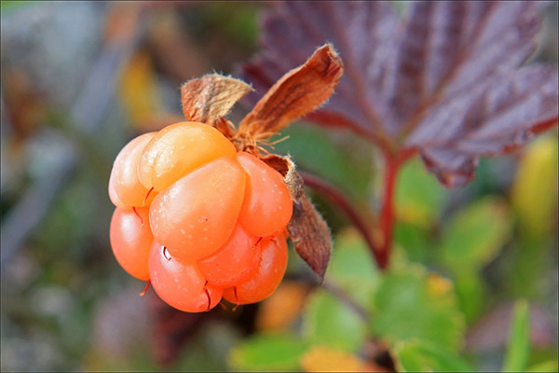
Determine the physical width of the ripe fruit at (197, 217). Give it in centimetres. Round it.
2 cm
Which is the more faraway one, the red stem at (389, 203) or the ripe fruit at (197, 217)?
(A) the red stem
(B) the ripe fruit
A
